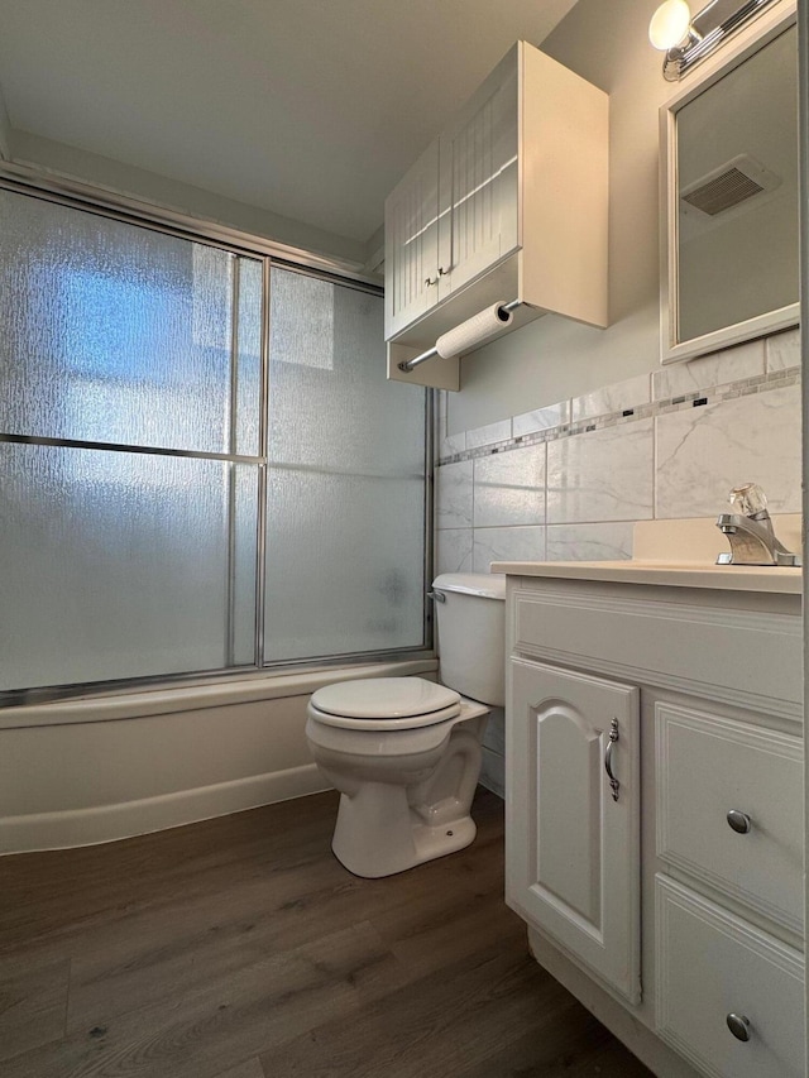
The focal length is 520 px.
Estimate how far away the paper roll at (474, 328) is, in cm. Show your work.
Edge pixels: (437, 355), (512, 310)
True size ≈ 24.6 cm
Apparent size = √((512 − 437)² + (355 − 310)²) = 87 px
Distance from the camera = focal length × true size / apparent size = 520 × 24.6 / 87 = 147.0 cm
